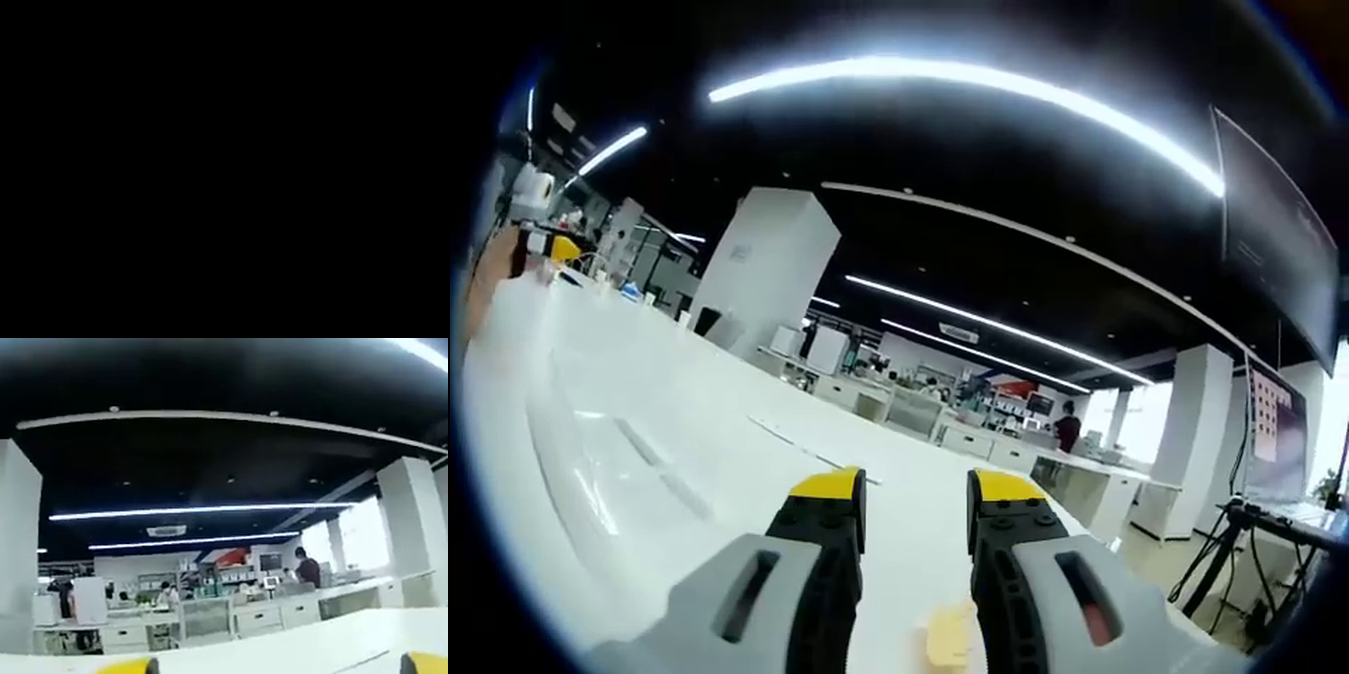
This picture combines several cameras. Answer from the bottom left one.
Input: Between pixel (x=303, y=419) and pixel (x=179, y=365), what's closest to the camera?
Output: Pixel (x=179, y=365).
Input: Between pixel (x=178, y=626) and pixel (x=70, y=542), what's closest to the camera?
Output: Pixel (x=178, y=626).
Input: Between pixel (x=152, y=544) and pixel (x=396, y=655), what's closest to the camera?
Output: Pixel (x=396, y=655).
Input: Tell me how far into the scene pixel (x=420, y=405) sits, measured from the camera.
Output: 2.89 m.
